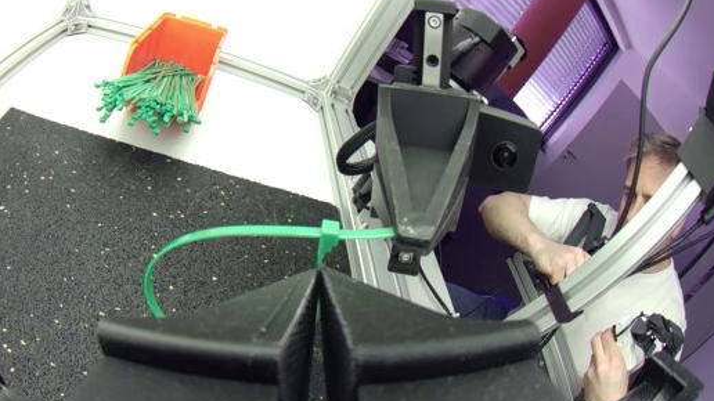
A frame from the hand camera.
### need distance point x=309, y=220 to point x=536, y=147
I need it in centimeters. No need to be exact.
35 centimeters

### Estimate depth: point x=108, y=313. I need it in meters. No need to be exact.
0.22 meters

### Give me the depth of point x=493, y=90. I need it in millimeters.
913 millimeters

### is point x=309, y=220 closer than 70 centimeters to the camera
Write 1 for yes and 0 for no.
1

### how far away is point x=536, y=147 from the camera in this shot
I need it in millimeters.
167 millimeters

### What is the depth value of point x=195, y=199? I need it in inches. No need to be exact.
15 inches

